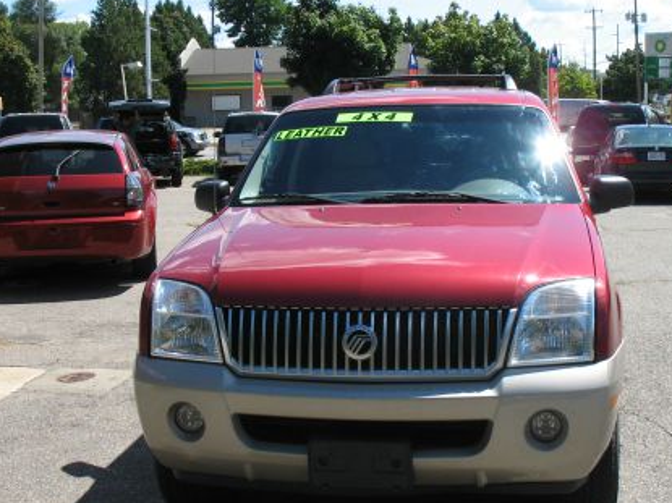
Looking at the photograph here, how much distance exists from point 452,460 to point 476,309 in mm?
532

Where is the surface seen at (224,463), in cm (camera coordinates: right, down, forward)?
(-41, 78, 374)

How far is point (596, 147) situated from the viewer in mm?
25431

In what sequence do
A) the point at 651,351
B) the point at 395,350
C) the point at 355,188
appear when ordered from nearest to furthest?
1. the point at 395,350
2. the point at 355,188
3. the point at 651,351

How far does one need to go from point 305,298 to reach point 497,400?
77 cm

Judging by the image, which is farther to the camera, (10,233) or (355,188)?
(10,233)

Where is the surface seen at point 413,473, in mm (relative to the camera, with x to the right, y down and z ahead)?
(272, 776, 3556)

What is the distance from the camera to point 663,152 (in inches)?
775

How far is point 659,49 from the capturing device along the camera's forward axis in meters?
46.9

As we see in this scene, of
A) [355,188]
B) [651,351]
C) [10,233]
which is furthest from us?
[10,233]

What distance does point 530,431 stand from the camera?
3.53 metres

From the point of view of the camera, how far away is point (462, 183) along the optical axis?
498 centimetres

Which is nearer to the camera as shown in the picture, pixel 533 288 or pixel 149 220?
pixel 533 288

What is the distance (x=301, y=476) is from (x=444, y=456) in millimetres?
522

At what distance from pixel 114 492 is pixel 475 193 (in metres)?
2.21

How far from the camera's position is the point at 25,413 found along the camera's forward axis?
243 inches

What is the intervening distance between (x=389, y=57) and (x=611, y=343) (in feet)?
187

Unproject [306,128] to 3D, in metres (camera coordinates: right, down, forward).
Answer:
(-0.16, -0.67, 5.53)

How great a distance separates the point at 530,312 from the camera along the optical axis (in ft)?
11.8

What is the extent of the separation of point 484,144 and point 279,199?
3.61ft

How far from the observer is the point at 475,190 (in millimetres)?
4915

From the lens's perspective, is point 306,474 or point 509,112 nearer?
point 306,474

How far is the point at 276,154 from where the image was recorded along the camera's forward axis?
5.43 m
